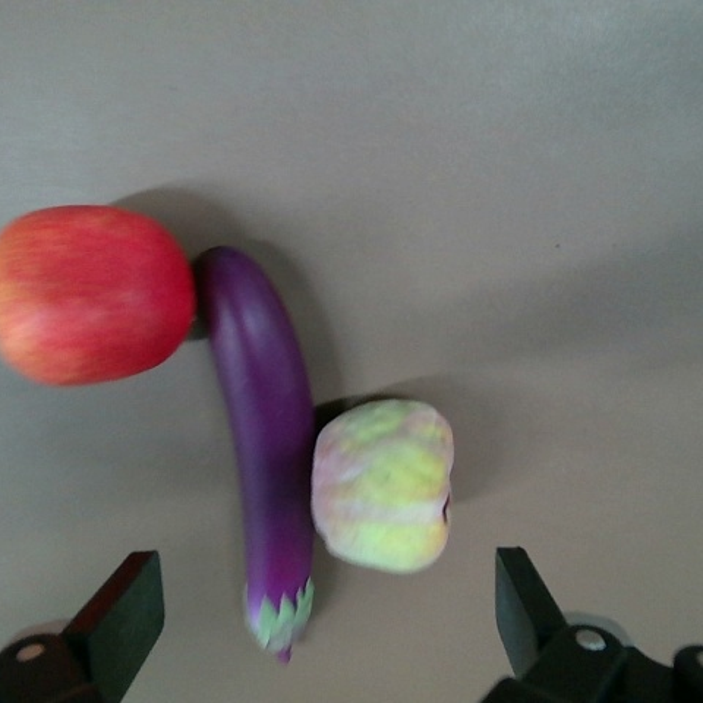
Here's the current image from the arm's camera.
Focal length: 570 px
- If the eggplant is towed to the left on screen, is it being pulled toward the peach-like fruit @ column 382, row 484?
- No
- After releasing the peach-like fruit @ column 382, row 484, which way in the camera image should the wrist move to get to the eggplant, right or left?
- Left
